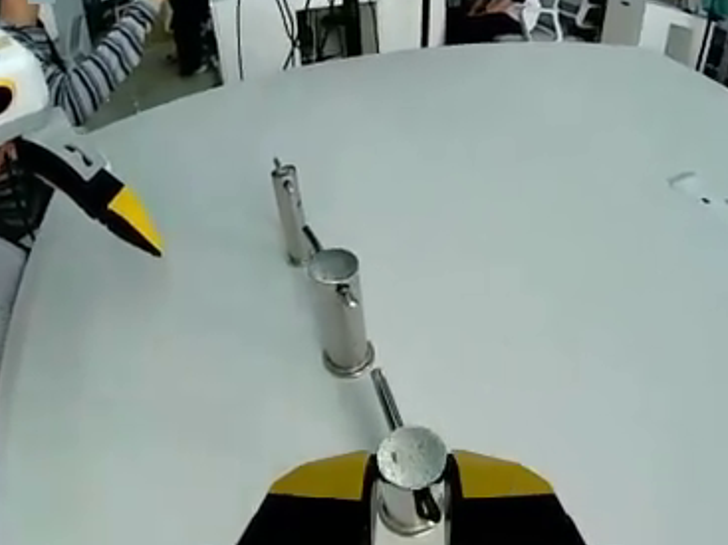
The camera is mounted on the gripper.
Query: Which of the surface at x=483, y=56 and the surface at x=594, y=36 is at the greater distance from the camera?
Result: the surface at x=594, y=36
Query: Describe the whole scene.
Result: Seen from above a gripper's black and yellow fingers, a large pale table holds a loose line of shiny metal cylindrical parts with thin rods sticking out, the nearest of them between the fingers. A second gripper, white with a black and yellow tip, reaches in from the left, near a person in a striped sleeve. Beyond the table are white furniture, hanging cables and chairs in what looks like an office or lab, and a small white object lies on the right side of the table.
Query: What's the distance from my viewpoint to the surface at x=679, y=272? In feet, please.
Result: 0.8 feet
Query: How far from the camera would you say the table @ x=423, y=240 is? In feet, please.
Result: 0.9 feet
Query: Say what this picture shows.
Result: A gripper with black and yellow fingers holds a shiny metal cylinder over a pale table where two more metal cylindrical parts stand, with another black and yellow gripper at the left.
